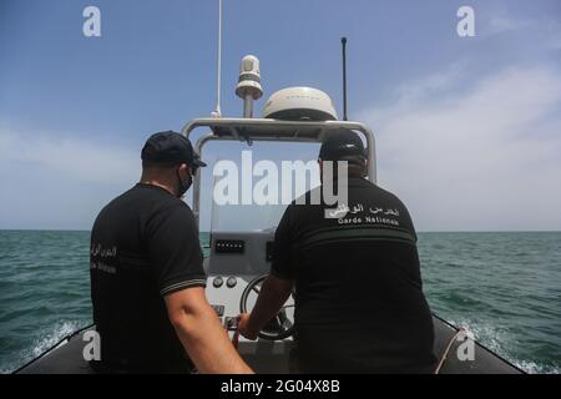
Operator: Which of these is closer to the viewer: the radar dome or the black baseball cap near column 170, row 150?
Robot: black baseball cap
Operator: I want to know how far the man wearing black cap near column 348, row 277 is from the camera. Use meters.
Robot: 1.23
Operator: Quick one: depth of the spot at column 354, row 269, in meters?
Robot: 1.23
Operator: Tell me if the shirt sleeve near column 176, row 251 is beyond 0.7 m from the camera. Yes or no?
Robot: Yes
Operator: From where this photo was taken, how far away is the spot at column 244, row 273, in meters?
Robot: 2.62
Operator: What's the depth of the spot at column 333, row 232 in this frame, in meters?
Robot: 1.27
